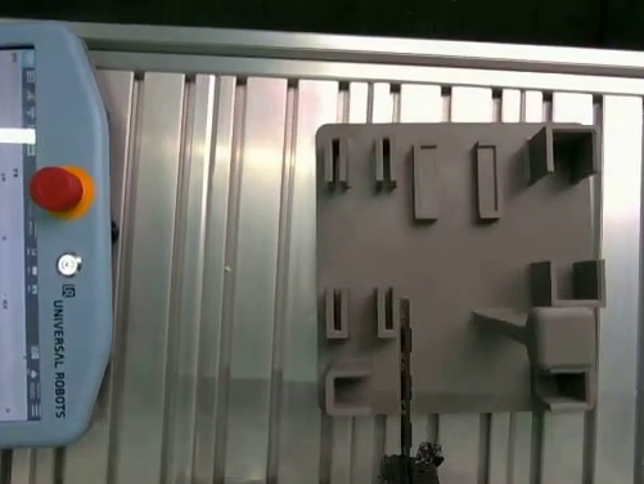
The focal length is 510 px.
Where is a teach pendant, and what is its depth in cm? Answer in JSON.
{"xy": [18, 233], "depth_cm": 34.8}
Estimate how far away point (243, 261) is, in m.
0.384
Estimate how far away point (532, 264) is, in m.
0.378
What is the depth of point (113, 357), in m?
0.379
